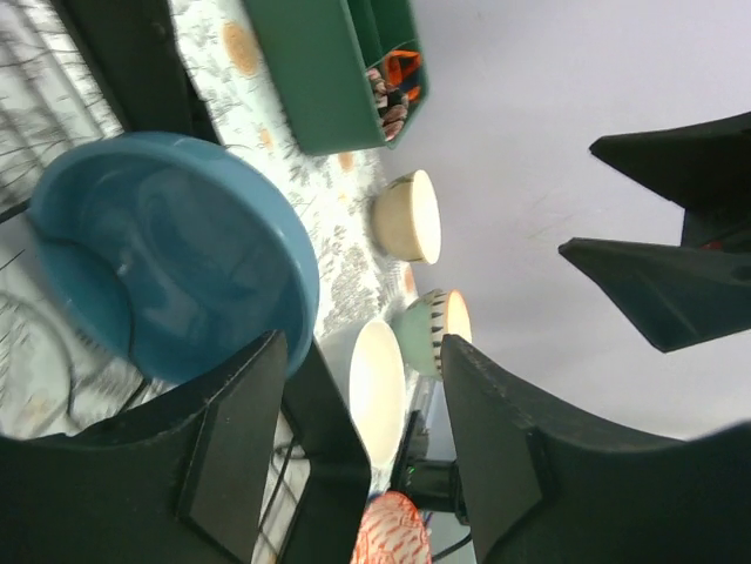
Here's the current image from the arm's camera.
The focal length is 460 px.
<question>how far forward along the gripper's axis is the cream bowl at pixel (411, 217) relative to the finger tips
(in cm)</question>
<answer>31.0 cm</answer>
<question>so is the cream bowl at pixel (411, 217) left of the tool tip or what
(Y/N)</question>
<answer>N</answer>
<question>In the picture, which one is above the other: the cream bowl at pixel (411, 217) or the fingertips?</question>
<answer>the cream bowl at pixel (411, 217)</answer>
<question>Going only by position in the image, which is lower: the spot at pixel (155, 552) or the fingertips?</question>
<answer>the spot at pixel (155, 552)</answer>
